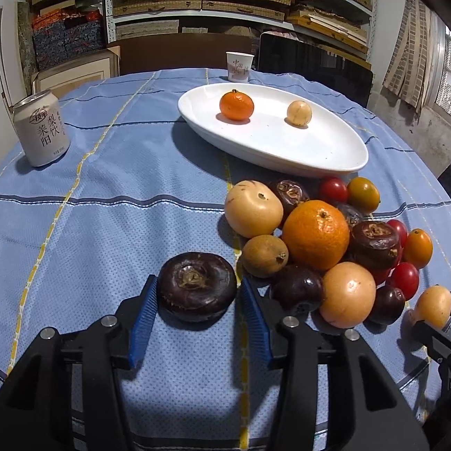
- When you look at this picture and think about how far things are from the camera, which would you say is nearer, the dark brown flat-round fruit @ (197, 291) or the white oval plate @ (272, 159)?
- the dark brown flat-round fruit
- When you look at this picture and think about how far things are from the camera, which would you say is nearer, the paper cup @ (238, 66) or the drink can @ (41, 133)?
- the drink can
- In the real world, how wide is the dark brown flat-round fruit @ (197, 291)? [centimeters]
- 4.2 centimeters
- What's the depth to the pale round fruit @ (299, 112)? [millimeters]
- 248 millimeters
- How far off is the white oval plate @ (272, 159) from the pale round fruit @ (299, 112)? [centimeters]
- 16.1 centimeters
